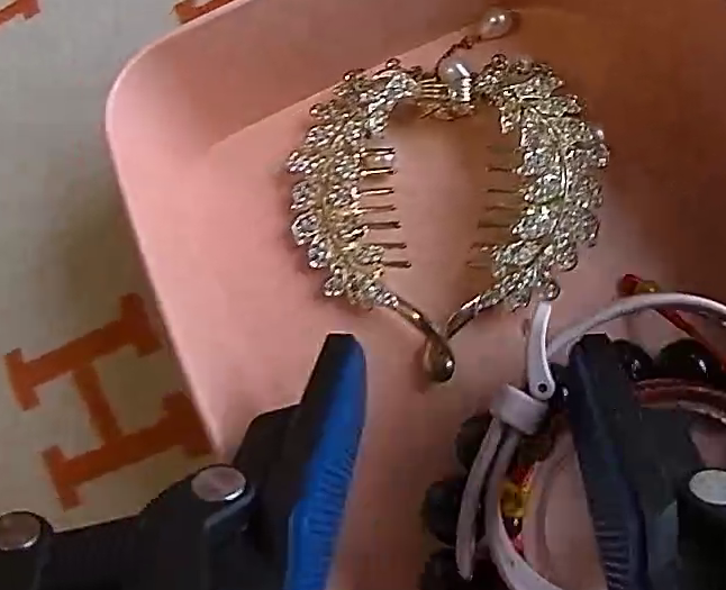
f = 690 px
* **pixel (632, 202) distance from viewpoint:** 16 cm.
* **measured distance pixel (420, 315) to pixel (632, 202):** 6 cm.
* **pixel (420, 315) distance to camera:** 15 cm.
* **viewer distance to pixel (3, 424):** 17 cm.
* **pixel (211, 147) depth:** 17 cm.
* **range to pixel (12, 552):** 7 cm.
* **pixel (311, 514) depth (from camera):** 8 cm.
